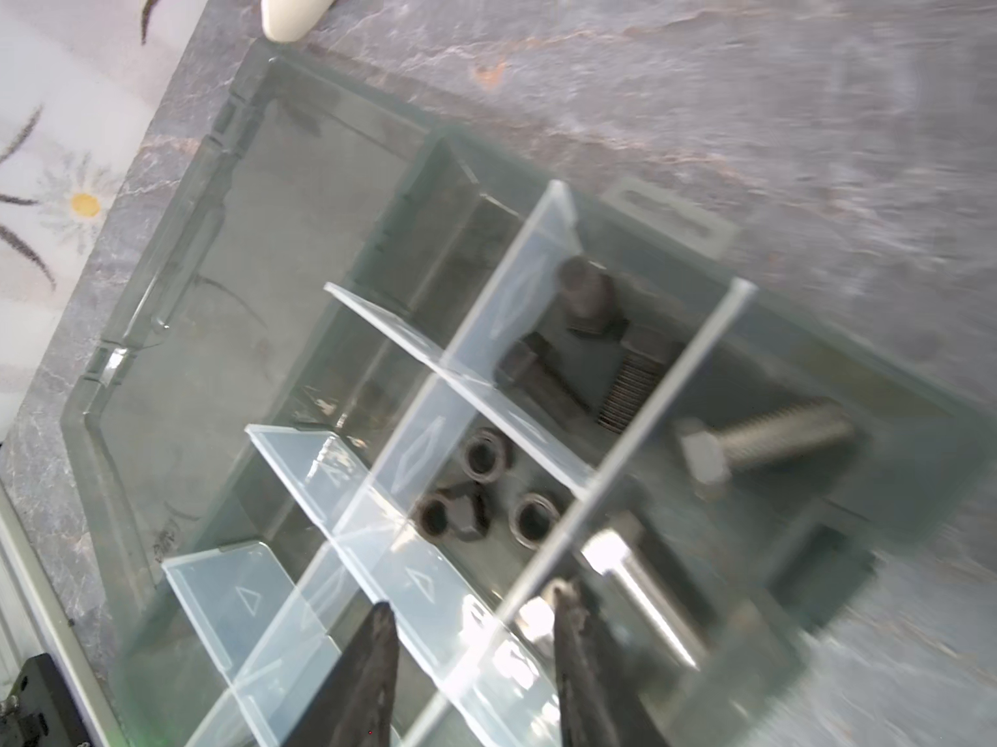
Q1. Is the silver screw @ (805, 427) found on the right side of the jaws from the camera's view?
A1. yes

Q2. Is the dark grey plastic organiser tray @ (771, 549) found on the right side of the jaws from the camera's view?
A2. yes

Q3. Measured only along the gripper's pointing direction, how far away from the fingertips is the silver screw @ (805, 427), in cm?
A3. 5.9 centimetres

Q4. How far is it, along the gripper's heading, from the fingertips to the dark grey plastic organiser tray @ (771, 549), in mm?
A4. 49 millimetres

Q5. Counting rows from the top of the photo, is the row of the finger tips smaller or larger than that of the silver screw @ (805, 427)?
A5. larger

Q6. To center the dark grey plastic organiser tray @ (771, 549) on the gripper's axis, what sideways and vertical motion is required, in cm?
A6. right: 10.6 centimetres, down: 3.3 centimetres

